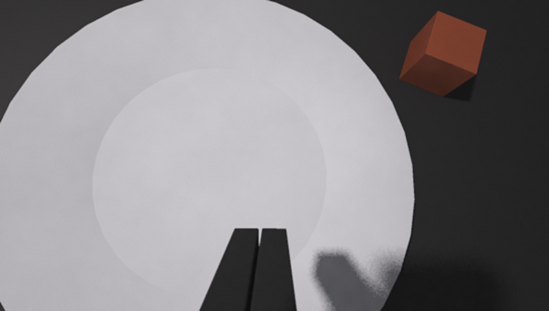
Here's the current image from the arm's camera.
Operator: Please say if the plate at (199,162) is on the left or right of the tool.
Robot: left
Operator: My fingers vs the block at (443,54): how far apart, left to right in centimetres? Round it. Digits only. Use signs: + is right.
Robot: 12
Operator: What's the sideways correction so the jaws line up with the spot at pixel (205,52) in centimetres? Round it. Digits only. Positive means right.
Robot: -5
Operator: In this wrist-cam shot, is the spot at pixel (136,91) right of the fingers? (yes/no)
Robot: no
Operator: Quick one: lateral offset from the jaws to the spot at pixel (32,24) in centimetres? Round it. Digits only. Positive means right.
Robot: -18
